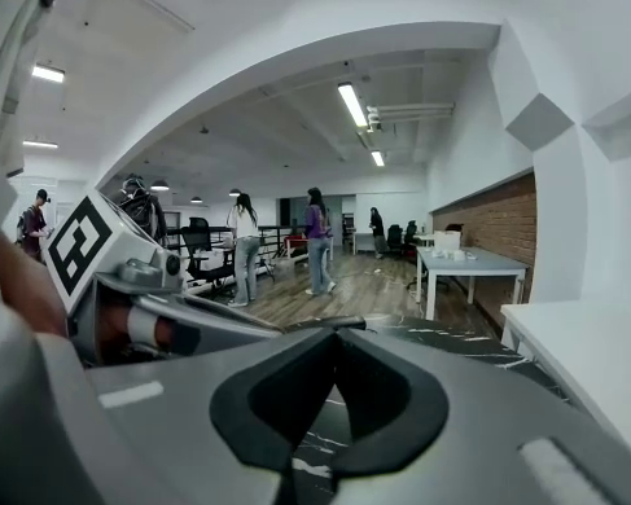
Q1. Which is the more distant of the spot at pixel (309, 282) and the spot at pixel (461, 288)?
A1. The spot at pixel (309, 282) is further.

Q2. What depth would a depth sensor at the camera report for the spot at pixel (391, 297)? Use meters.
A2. That's 2.63 m.

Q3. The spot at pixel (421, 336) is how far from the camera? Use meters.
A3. Looks like 0.52 m.

